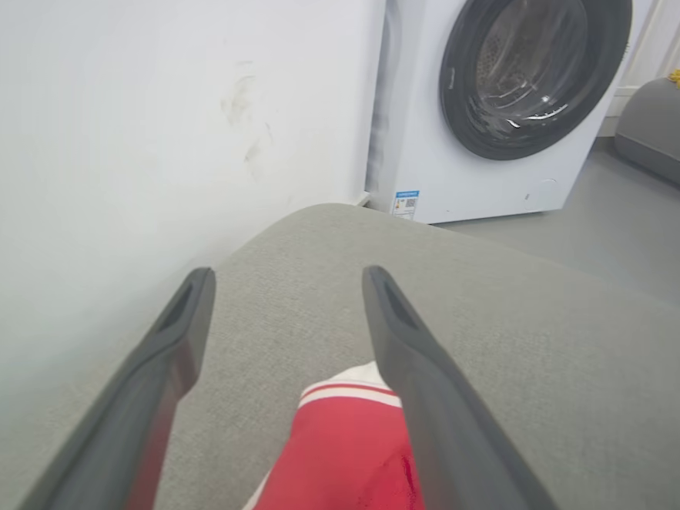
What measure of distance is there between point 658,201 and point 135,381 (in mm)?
1780

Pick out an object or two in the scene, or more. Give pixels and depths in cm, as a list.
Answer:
- washing machine [504, 178]: 115.0 cm

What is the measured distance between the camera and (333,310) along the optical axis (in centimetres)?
34.5

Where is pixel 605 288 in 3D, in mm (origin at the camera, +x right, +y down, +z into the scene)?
(275, 35, 407)

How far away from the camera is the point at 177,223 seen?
53.5cm

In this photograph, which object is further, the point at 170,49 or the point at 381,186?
the point at 381,186

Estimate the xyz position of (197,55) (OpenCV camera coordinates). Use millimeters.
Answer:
(-189, -267, 475)

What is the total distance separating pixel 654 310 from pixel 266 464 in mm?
387

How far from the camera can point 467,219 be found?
1.187 metres

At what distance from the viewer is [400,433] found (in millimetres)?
196

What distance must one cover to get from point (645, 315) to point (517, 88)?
2.978 ft

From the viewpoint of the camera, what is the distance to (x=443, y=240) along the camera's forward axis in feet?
1.542

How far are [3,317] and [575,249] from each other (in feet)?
4.311

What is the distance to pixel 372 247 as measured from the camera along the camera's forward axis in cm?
44.4

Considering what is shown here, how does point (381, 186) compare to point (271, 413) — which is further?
point (381, 186)

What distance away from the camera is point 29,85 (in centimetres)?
31.7

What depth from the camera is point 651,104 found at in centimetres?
146.8

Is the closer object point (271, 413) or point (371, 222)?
point (271, 413)
